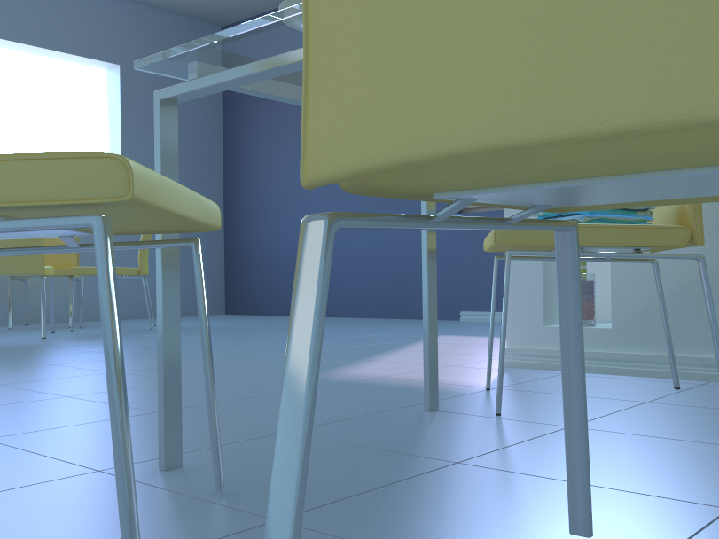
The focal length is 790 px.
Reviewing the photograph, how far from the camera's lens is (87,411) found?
1.71 meters

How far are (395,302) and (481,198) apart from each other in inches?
198

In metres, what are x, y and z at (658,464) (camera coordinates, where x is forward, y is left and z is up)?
(1.12, -0.43, -0.28)

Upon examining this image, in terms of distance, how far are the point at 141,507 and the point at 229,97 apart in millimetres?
6206

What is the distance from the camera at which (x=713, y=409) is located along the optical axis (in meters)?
1.57

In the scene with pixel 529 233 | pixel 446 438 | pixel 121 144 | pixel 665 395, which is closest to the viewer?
pixel 446 438

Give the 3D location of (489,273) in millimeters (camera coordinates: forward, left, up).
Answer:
(5039, -841, -26)

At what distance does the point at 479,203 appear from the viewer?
0.65 m

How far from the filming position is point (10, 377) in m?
2.39

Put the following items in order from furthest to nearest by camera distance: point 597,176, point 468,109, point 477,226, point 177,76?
point 177,76 > point 477,226 > point 597,176 > point 468,109

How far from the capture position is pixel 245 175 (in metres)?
6.70

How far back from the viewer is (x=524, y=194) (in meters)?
0.53

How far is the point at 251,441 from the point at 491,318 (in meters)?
0.77

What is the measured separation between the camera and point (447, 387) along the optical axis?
197 cm

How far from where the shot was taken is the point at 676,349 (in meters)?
2.05

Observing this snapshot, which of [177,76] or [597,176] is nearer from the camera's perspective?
[597,176]

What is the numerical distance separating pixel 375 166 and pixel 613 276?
6.13ft

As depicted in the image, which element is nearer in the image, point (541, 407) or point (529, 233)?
point (529, 233)

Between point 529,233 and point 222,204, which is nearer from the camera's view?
point 529,233

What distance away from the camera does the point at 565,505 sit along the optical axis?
92 cm

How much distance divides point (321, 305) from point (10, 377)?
2.19m

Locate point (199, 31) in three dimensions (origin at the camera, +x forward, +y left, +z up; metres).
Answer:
(6.76, 1.35, 2.02)

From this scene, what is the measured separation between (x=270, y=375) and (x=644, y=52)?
205 centimetres
